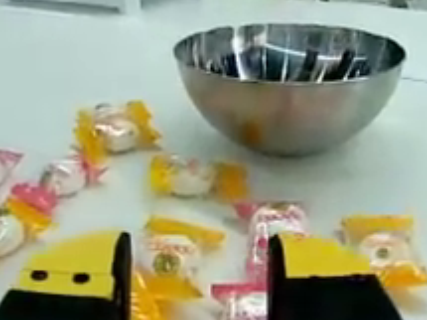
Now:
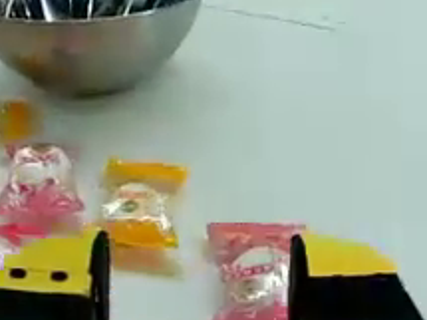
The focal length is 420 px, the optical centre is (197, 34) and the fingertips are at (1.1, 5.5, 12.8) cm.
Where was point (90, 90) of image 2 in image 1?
[296, 151]
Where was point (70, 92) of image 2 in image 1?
[277, 153]
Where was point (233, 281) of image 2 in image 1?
out of view
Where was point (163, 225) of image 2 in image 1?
[417, 267]
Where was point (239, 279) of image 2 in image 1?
out of view
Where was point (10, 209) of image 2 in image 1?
[257, 267]
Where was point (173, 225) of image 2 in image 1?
[424, 266]
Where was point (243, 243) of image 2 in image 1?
out of view
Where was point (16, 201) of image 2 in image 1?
[261, 259]
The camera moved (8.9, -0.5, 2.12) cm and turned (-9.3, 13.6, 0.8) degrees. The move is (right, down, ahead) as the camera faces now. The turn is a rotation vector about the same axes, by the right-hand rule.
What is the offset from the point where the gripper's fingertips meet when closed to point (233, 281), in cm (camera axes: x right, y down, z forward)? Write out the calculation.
Match in image 1: out of view, so can't triangulate
Estimated depth ≈ 16.4 cm
Right of the camera ≈ 1.6 cm
Down from the camera ≈ 11.1 cm
From the fingertips = (right, down, depth) - fingertips = (1.6, 11.1, 16.4) - (1.1, 5.5, 12.8) = (0.5, 5.6, 3.6) cm
Would the fingertips close on that exact spot? no
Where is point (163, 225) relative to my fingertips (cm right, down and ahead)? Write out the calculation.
Match in image 1: (417, 267)
Lens distortion: too large to triangulate
Estimated depth ≈ 19.4 cm
Right of the camera ≈ -1.7 cm
Down from the camera ≈ 9.6 cm
From the fingertips = (right, down, depth) - fingertips = (-1.7, 9.6, 19.4) - (1.1, 5.5, 12.8) = (-2.8, 4.1, 6.6) cm
Would the fingertips close on that exact spot? no
